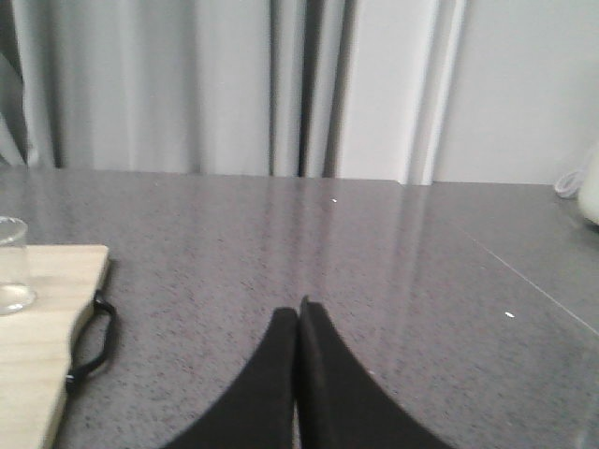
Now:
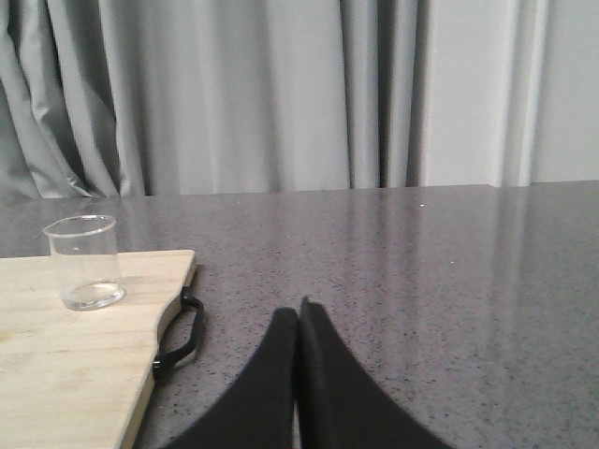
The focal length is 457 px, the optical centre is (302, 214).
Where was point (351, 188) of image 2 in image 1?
[271, 175]
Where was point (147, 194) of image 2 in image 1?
[57, 165]
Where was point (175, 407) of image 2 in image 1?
[87, 421]
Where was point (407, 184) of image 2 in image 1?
[324, 174]
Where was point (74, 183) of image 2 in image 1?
out of view
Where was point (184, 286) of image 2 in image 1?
[97, 289]
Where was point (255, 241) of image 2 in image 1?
[172, 234]
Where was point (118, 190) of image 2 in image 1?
[25, 159]
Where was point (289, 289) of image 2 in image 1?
[203, 292]
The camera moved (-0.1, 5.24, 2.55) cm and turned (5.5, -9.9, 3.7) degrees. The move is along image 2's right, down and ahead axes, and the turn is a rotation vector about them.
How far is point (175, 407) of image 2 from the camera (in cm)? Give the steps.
Match in image 1: (87, 421)
Lens distortion: small
Without the rotation = (87, 421) rotated by (-5.5, 9.9, -3.7) degrees = (184, 473)
Shift in y = 473 − 407 = 66 px
Pixels from centre = 473 − 214 = 259 px
Depth = (focal length × move down − pixels from centre × move ahead) / shift = (457 × 5.24 − 259 × 2.55) / 66 = (2394.68 − 660.45) / 66 = 1734.23 / 66 = 26.3 cm
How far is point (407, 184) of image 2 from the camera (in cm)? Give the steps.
Match in image 1: (324, 174)
Lens distortion: small
Without the rotation = (324, 174) rotated by (-5.5, 9.9, -3.7) degrees = (403, 214)
Shift in y = 214 − 184 = 30 px
Pixels from centre = 214 − 214 = 0 px
Depth = (focal length × move down − pixels from centre × move ahead) / shift = (457 × 5.24 − 0 × 2.55) / 30 = (2394.68 − 0) / 30 = 2394.68 / 30 = 79.8 cm
